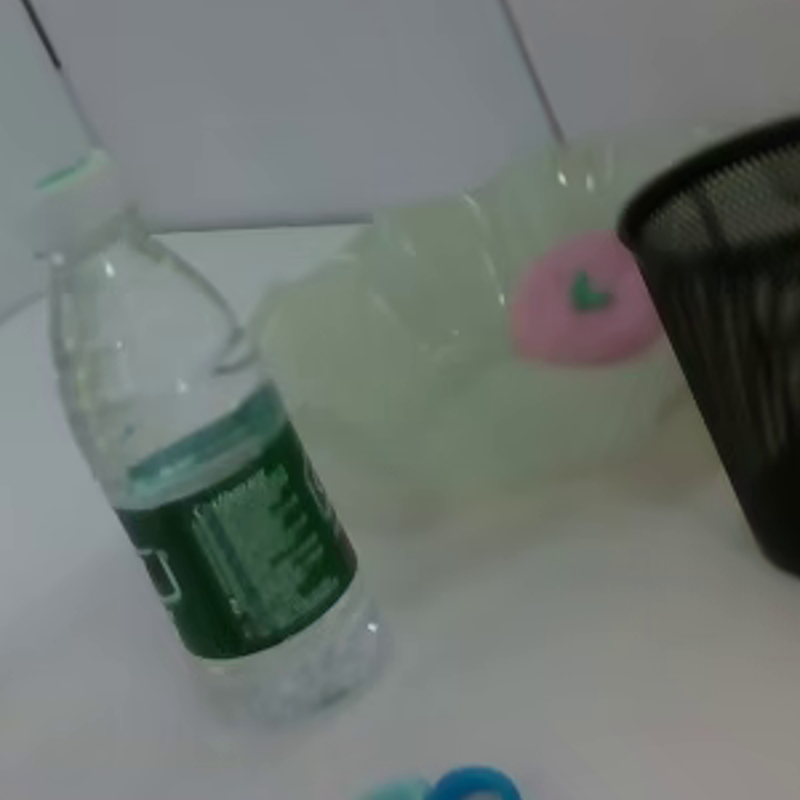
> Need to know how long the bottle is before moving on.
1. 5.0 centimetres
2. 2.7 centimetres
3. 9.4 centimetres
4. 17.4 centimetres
4
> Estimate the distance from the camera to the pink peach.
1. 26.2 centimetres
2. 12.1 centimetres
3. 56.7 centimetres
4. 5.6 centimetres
3
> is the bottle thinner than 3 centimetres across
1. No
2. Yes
1
